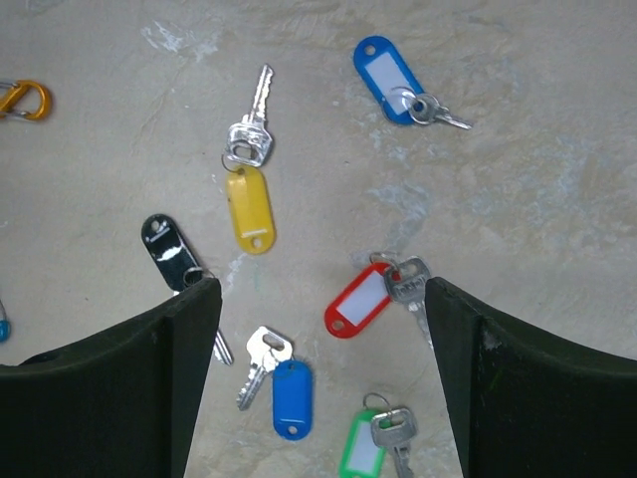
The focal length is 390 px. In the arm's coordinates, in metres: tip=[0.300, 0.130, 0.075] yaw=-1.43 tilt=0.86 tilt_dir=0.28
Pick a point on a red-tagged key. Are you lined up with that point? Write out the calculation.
Red-tagged key: at (363, 299)
Going straight down, the gripper lands at: (342, 268)
Offset right in the picture ≈ 0.012 m
Offset up in the picture ≈ -0.016 m
Picture right, in the arm's axes = (cos(yaw), sin(yaw)) = (cos(-1.43), sin(-1.43)) = (0.140, -0.990)
Picture up, in the arm's axes = (-sin(yaw), cos(yaw)) = (0.990, 0.140)
Move = offset right * picture right + offset up * picture up = 0.012 * (0.140, -0.990) + (-0.016) * (0.990, 0.140) = (-0.014, -0.014) m
Target = tip + move = (0.300, 0.130) + (-0.014, -0.014) = (0.286, 0.116) m
Length of the move = sqrt((-0.014)^2 + (-0.014)^2) = 0.01980 m
Lined up (within 0.02 m)? 0.01980 < 0.02, so yes
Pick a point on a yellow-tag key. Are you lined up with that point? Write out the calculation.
Yellow-tag key: at (246, 189)
Going straight down, the gripper lands at: (342, 268)
Offset right in the picture ≈ -0.051 m
Offset up in the picture ≈ 0.044 m
Picture right, in the arm's axes = (cos(yaw), sin(yaw)) = (cos(-1.43), sin(-1.43)) = (0.140, -0.990)
Picture up, in the arm's axes = (-sin(yaw), cos(yaw)) = (0.990, 0.140)
Move = offset right * picture right + offset up * picture up = -0.051 * (0.140, -0.990) + 0.044 * (0.990, 0.140) = (0.036, 0.057) m
Target = tip + move = (0.300, 0.130) + (0.036, 0.057) = (0.336, 0.187) m
Length of the move = sqrt(0.036^2 + 0.057^2) = 0.067 m
Lined up (within 0.02 m)? 0.067 >= 0.02, so no
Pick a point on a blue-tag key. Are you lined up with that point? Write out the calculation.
Blue-tag key: at (293, 382)
Going straight down, the gripper lands at: (342, 268)
Offset right in the picture ≈ -0.027 m
Offset up in the picture ≈ -0.064 m
Picture right, in the arm's axes = (cos(yaw), sin(yaw)) = (cos(-1.43), sin(-1.43)) = (0.140, -0.990)
Picture up, in the arm's axes = (-sin(yaw), cos(yaw)) = (0.990, 0.140)
Move = offset right * picture right + offset up * picture up = -0.027 * (0.140, -0.990) + (-0.064) * (0.990, 0.140) = (-0.067, 0.018) m
Target = tip + move = (0.300, 0.130) + (-0.067, 0.018) = (0.233, 0.148) m
Length of the move = sqrt((-0.067)^2 + 0.018^2) = 0.069 m
Lined up (within 0.02 m)? 0.069 >= 0.02, so no
